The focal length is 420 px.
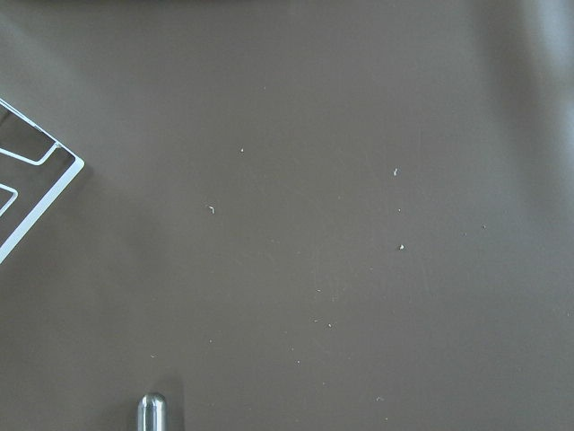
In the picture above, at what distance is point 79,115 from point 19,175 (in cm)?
7.8

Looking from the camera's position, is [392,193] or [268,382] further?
[392,193]

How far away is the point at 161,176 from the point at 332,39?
0.712ft

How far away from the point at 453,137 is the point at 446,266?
124 millimetres

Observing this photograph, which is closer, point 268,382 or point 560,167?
point 268,382

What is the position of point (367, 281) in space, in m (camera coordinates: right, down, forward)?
(0.072, 0.057, 0.376)

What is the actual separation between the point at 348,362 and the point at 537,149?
272mm

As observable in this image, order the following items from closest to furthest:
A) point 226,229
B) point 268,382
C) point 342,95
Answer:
point 268,382, point 226,229, point 342,95

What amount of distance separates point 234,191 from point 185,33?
0.172 metres

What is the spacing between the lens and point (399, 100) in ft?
1.343

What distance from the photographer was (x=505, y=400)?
14.15 inches

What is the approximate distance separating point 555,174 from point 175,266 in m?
0.368

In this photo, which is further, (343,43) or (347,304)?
(343,43)

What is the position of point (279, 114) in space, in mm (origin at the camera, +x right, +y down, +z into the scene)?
(-8, -100, 405)

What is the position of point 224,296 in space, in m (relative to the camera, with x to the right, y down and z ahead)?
(-0.056, 0.070, 0.371)

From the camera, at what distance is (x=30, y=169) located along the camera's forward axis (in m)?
0.387

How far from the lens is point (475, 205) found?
391 mm

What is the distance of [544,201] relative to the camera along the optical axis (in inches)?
15.46

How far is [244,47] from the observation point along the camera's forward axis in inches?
16.42

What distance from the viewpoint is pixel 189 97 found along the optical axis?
406 millimetres

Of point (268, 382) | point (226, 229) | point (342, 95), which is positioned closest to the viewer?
point (268, 382)

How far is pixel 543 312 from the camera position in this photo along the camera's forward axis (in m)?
0.374

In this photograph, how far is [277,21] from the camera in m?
0.423
